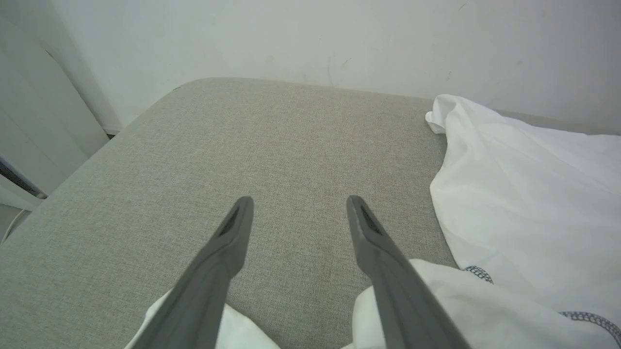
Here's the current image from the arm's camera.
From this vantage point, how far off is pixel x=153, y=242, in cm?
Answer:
20.8 cm
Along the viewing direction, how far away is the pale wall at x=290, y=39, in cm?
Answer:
52.4 cm
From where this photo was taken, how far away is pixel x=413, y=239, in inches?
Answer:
7.9 in
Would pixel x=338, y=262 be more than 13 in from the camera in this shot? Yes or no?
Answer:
no
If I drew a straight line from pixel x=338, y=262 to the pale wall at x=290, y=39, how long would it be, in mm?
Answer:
498 mm
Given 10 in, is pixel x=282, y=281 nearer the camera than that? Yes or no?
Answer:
yes
